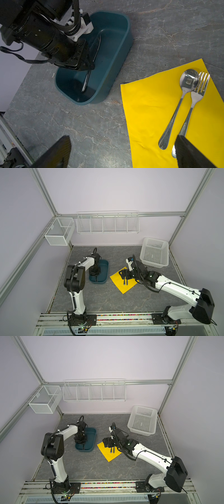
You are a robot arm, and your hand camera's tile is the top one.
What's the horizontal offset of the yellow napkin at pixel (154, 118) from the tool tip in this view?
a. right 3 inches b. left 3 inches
a. right 3 inches
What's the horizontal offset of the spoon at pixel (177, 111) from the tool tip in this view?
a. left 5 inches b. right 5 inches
b. right 5 inches
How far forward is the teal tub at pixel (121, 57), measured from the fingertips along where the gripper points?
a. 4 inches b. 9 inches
b. 9 inches
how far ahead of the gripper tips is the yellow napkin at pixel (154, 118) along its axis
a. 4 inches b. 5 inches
b. 5 inches
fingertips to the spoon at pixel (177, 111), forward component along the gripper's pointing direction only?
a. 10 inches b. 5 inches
b. 5 inches
